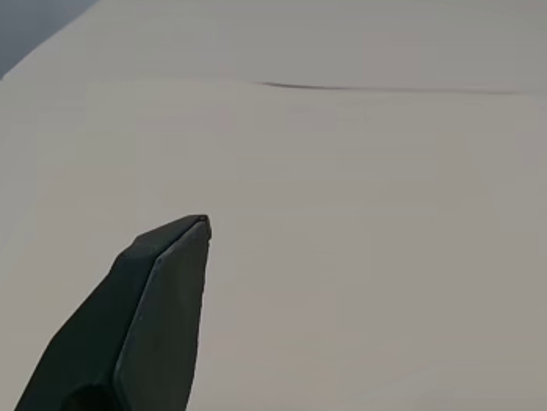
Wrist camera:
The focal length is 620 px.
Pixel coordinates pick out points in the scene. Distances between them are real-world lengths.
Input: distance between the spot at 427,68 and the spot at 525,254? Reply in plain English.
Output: Straight-line distance, the spot at 427,68 to the spot at 525,254: 243 millimeters.
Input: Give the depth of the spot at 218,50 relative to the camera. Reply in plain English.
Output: The camera sees the spot at 218,50 at a depth of 510 millimeters.
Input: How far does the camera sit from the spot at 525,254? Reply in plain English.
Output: In this image, the depth of the spot at 525,254 is roughly 267 millimeters.
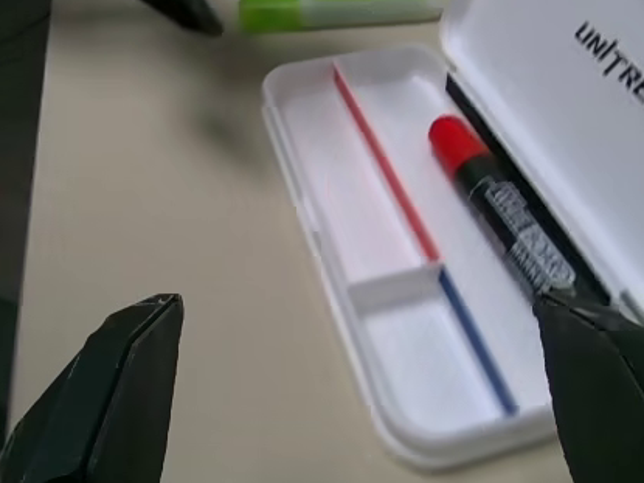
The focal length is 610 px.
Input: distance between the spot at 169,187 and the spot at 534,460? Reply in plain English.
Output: Straight-line distance, the spot at 169,187 to the spot at 534,460: 174 millimeters.
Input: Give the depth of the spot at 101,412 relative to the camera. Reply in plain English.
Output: The camera sees the spot at 101,412 at a depth of 82 millimeters.
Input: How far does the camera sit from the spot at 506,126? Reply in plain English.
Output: In this image, the depth of the spot at 506,126 is roughly 257 millimeters.
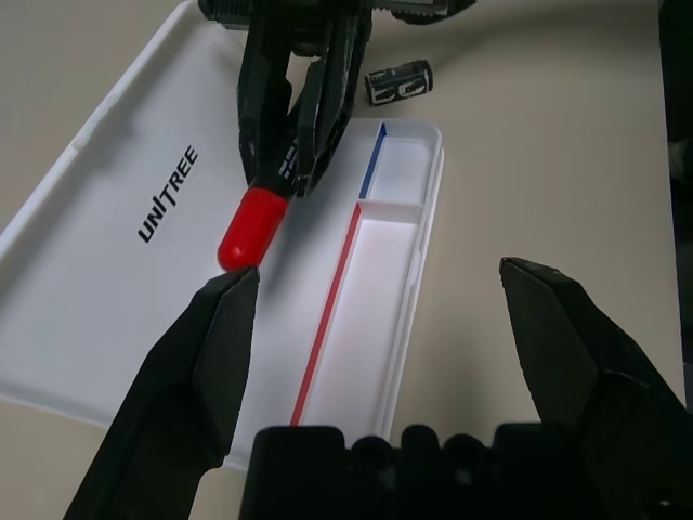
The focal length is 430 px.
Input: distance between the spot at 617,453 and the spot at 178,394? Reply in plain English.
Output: Straight-line distance, the spot at 617,453 to the spot at 178,394: 78 millimeters.
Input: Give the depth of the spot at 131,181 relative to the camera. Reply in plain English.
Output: The camera sees the spot at 131,181 at a depth of 178 millimeters.
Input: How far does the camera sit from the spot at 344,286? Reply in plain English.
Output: In this image, the depth of the spot at 344,286 is roughly 211 millimeters.
